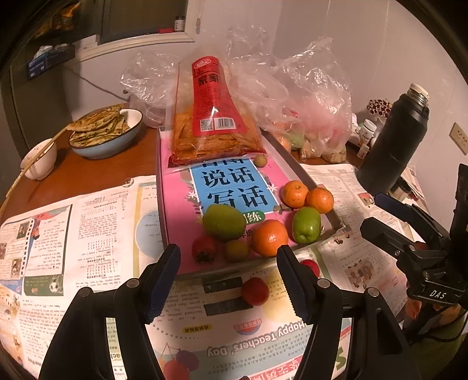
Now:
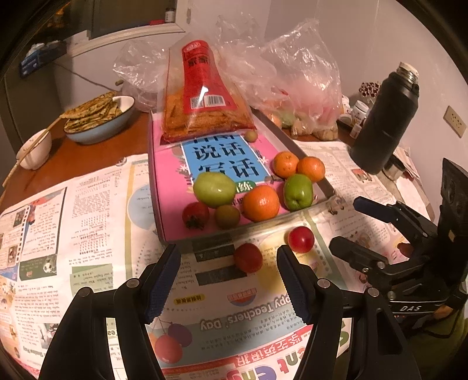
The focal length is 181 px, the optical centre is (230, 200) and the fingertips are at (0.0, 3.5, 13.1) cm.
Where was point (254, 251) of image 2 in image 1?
[261, 285]
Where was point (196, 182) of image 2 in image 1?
[206, 214]
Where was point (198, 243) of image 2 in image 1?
[206, 276]
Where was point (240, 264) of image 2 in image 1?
[247, 297]
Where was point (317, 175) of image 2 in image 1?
[325, 208]
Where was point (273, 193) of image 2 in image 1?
[282, 228]
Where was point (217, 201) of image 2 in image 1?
[226, 235]
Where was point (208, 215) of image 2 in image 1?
[217, 250]
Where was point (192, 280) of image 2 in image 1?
[200, 311]
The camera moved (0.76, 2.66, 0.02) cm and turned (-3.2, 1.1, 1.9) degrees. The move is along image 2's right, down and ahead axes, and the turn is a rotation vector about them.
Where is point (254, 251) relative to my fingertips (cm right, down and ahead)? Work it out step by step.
In image 1: (261, 285)
Lens distortion: too large to triangulate
Depth: about 17.1 cm
Right of the camera: about 2.3 cm
Down from the camera: about 5.1 cm
From the fingertips = (right, down, depth) - fingertips = (2.3, 5.1, 17.1) - (0.0, 3.5, 13.1) = (2.3, 1.6, 4.0) cm
If I closed now, would that point be between the fingertips? no
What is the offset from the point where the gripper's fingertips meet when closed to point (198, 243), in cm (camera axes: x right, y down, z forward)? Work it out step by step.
In image 1: (206, 276)
Lens distortion: too large to triangulate
Depth: about 17.1 cm
Right of the camera: about -3.2 cm
Down from the camera: about 4.3 cm
From the fingertips = (right, down, depth) - fingertips = (-3.2, 4.3, 17.1) - (0.0, 3.5, 13.1) = (-3.2, 0.8, 4.0) cm
If I closed now, would that point be between the fingertips? no
